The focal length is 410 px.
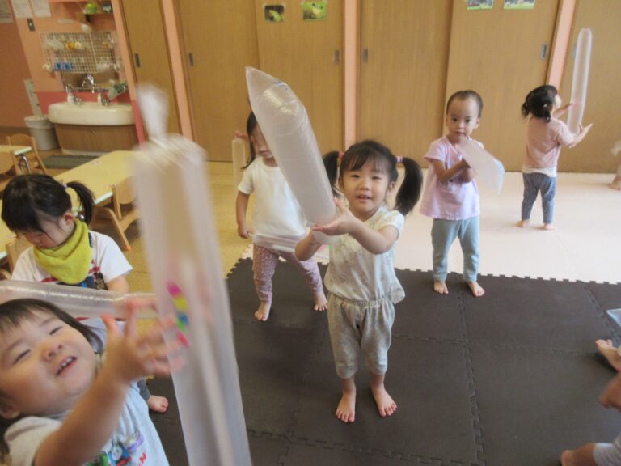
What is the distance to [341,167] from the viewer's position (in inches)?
51.6

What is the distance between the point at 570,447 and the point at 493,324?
68 centimetres

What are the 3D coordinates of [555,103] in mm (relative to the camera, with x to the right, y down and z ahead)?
(1618, -856, 2727)

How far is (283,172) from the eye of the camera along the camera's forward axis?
3.12ft

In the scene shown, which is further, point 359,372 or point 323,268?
point 323,268

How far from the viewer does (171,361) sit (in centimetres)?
52

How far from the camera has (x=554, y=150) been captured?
2.79 metres

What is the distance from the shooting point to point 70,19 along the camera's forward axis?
512cm

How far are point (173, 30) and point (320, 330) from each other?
3987mm

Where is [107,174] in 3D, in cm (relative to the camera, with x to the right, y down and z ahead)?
(-160, -46, 325)

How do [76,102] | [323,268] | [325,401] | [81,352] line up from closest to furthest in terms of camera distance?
[81,352], [325,401], [323,268], [76,102]

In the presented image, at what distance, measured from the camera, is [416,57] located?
4062 millimetres

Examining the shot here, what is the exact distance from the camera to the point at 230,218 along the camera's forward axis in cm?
341

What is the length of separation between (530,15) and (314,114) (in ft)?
7.15

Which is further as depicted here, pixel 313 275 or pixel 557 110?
pixel 557 110

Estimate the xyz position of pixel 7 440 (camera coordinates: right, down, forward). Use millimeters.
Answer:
(-482, 330, 659)

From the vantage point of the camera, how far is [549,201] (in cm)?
294

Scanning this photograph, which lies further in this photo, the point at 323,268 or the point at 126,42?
the point at 126,42

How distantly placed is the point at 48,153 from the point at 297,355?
207 inches

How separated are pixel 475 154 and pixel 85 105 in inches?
198

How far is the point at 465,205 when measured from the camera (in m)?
2.08

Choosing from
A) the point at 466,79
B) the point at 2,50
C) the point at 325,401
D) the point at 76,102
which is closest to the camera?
the point at 325,401

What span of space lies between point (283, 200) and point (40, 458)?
141 centimetres
